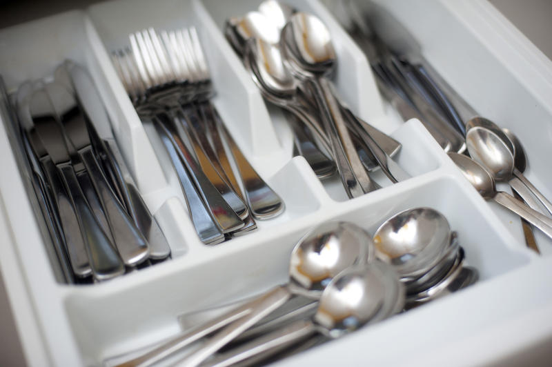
Depth reading at the silver metal utensil at (113, 155), in m? 0.560m
camera to the fork at (178, 152) distance pls
Report lengths in m. 0.568m
How far from the camera would you say the spoon at (313, 74) is, in m? 0.624m
From the silver metal utensil at (113, 155), how far is the spoon bowl at (412, 241), in m? 0.234m
Tell me the distance from the camera to the spoon bowl at (412, 241). Report lengths in m. 0.498m
the spot at (188, 250) further from lens than the spot at (217, 84)
(Y/N) N
How much distance separates the camera from the spot at (457, 199), in m? 0.513m
